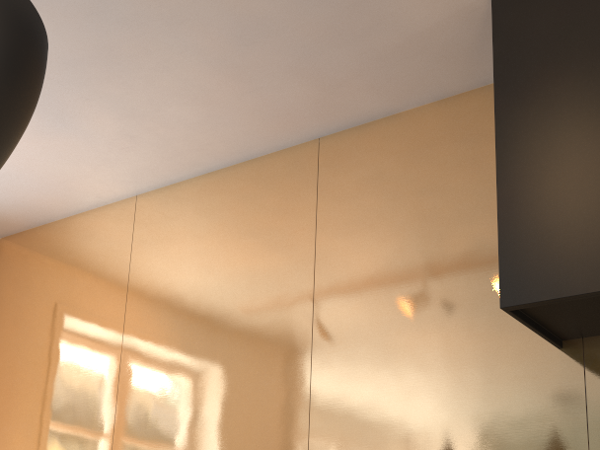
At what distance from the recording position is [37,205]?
4.50 metres

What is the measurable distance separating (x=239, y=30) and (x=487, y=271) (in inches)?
46.8

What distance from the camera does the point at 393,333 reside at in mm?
3174

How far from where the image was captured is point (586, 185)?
2408 mm

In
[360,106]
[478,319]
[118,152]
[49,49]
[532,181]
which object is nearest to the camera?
[532,181]

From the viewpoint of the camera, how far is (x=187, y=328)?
382cm

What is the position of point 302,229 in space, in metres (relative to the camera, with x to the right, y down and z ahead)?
(0.01, 0.02, 3.62)

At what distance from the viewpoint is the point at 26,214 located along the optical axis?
460cm

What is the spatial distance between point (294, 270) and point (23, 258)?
1.84 meters

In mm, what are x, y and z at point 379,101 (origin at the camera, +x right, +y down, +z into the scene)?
(310, -474, 3466)

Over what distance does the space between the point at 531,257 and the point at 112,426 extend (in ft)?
7.31

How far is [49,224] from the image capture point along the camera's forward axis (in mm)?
4678

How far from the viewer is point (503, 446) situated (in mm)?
2759

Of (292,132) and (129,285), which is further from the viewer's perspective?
(129,285)

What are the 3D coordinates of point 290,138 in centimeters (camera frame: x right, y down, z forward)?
(-4, -36, 376)

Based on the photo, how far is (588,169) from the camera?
2.42 meters

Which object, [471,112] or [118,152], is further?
[118,152]

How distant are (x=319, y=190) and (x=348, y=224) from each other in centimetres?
24

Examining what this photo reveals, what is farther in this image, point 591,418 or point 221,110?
point 221,110

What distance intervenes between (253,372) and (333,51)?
4.19ft

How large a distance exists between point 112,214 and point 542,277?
101 inches

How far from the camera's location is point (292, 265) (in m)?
3.58

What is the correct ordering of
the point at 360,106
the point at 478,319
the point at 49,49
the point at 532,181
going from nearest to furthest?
the point at 532,181, the point at 478,319, the point at 49,49, the point at 360,106
